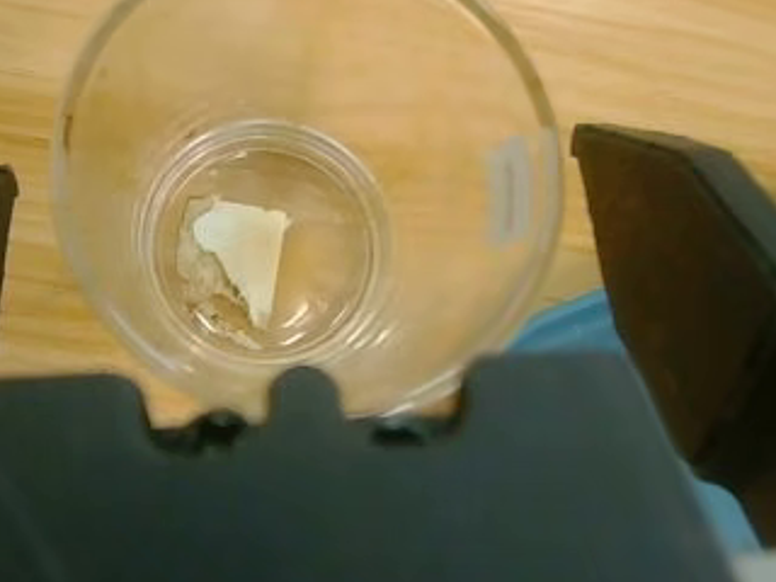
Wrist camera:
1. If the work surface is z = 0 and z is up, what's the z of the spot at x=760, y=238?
107 millimetres
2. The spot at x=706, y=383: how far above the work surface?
99 millimetres
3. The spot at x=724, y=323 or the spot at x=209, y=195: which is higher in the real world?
the spot at x=724, y=323
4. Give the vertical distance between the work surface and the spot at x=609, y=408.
123 millimetres
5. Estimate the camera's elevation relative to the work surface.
176 millimetres
